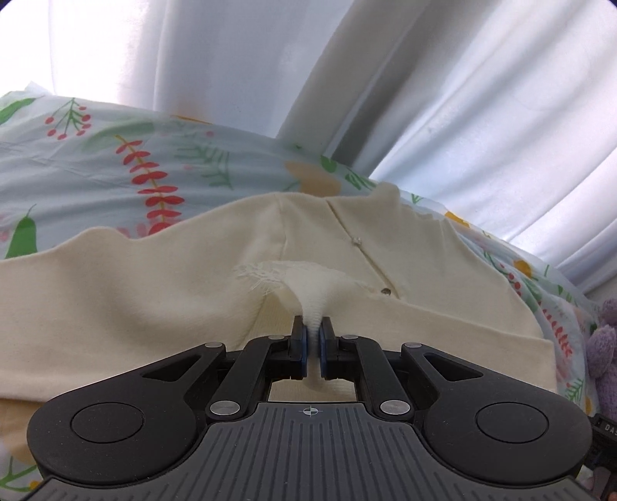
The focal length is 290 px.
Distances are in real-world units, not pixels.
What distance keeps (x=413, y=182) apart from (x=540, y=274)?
354 millimetres

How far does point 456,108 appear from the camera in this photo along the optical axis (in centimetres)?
29.5

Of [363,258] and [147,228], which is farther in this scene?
[363,258]

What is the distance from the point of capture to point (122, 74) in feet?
0.87

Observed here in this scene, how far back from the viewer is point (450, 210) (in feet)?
1.49

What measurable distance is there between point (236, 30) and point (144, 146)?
154 millimetres

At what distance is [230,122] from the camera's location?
0.32 meters

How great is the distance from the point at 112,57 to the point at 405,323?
0.45 metres

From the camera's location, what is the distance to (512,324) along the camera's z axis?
298mm

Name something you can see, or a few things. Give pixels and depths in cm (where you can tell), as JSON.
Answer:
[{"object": "floral sheet", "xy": [115, 162], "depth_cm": 22.2}, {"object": "purple plush bear", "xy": [606, 370]}]

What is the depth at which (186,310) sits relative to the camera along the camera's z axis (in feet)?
0.58

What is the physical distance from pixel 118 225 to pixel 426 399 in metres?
0.23

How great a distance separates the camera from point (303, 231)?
0.25m

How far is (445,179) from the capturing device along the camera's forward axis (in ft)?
1.31

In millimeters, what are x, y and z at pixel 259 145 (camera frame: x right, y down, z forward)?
(-56, -124, 310)

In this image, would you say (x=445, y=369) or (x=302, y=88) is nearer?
(x=445, y=369)

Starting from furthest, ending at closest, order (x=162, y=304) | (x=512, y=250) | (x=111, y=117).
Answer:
(x=512, y=250)
(x=111, y=117)
(x=162, y=304)

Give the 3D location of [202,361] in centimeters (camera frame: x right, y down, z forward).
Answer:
(-3.3, 3.3, 8.1)
